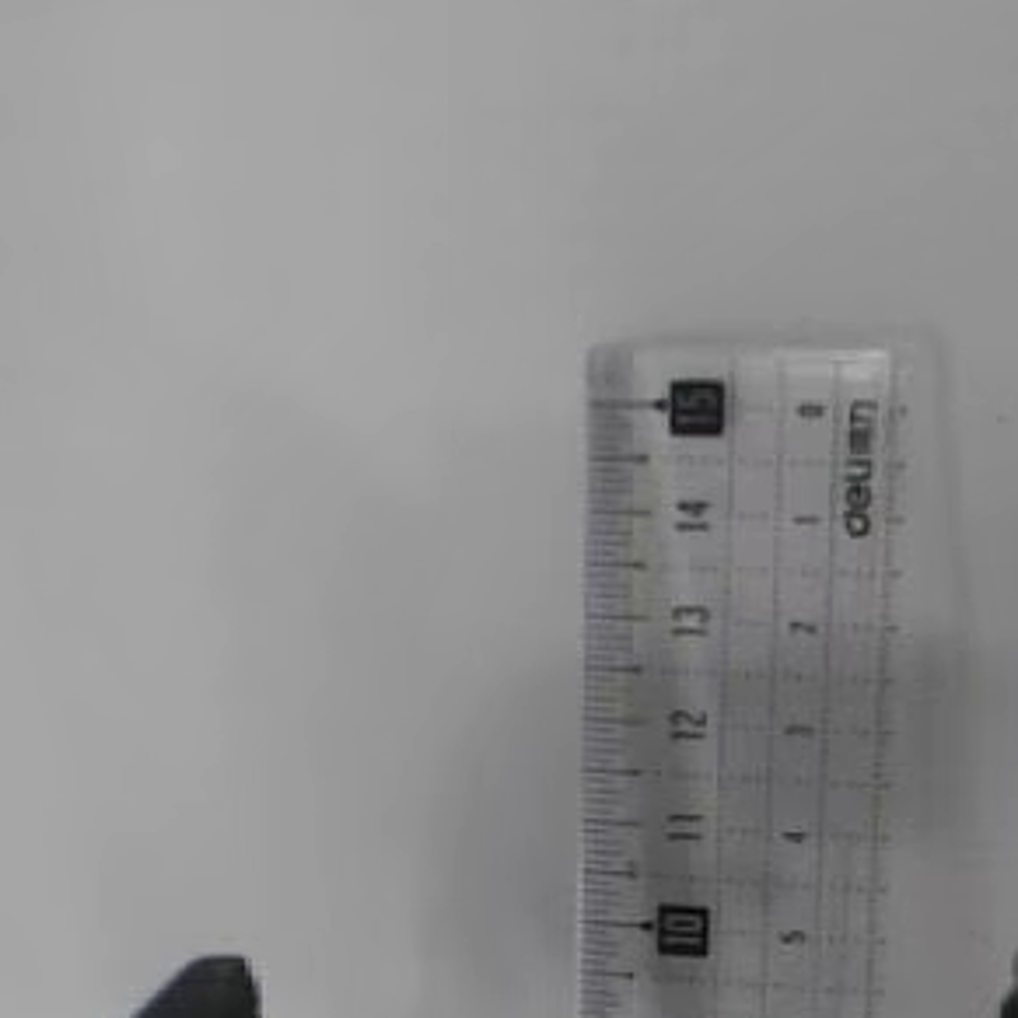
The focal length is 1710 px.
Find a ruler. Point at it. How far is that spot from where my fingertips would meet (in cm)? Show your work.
Where the fingertips would meet: pixel (623, 1000), depth ≈ 12.1 cm
Ruler: pixel (746, 463), depth ≈ 16.0 cm
Forward = object depth - fingertip depth = 16.0 - 12.1 = 3.9 cm
Right of the fingertips ≈ 1.1 cm
Down from the fingertips ≈ -4.2 cm
Total distance = √(forward² + right² + down²) = √(3.9² + 1.1² + (-4.2)²) = 5.8 cm
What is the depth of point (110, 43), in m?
0.159
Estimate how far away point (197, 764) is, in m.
0.173
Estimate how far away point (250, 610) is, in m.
0.169
